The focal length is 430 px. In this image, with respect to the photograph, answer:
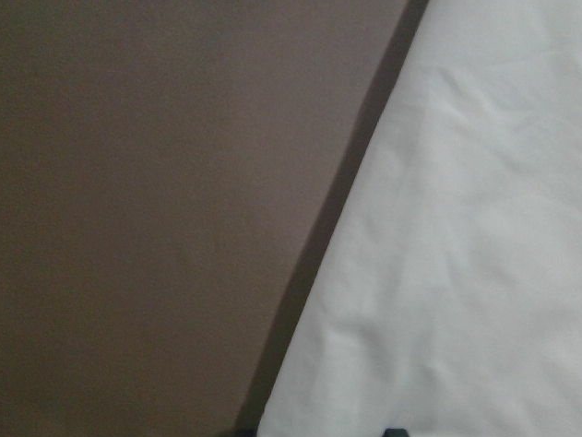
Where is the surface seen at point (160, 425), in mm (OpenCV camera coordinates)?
(-45, 71, 147)

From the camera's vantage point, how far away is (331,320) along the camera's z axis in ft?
0.474

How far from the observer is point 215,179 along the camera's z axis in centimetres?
15.5

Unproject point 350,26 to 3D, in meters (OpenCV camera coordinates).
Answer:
(0.023, -0.074, 0.166)

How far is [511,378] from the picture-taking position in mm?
150

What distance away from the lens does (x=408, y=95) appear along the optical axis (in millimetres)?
159

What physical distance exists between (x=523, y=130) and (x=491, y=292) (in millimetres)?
64

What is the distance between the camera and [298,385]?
14.3 centimetres

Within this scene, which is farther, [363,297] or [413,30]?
[413,30]

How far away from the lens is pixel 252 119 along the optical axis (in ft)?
0.521

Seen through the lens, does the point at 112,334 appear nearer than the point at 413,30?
Yes

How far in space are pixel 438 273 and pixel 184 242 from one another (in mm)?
91

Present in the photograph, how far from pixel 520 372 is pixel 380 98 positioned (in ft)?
0.367

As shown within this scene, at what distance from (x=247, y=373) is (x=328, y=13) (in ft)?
0.452

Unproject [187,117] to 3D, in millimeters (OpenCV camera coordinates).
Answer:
(-37, -37, 156)

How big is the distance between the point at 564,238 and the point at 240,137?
0.128 metres

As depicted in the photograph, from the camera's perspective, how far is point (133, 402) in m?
0.146

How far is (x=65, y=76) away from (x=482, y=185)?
0.511ft

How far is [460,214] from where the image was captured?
0.514 feet

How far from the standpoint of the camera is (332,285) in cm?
14.7
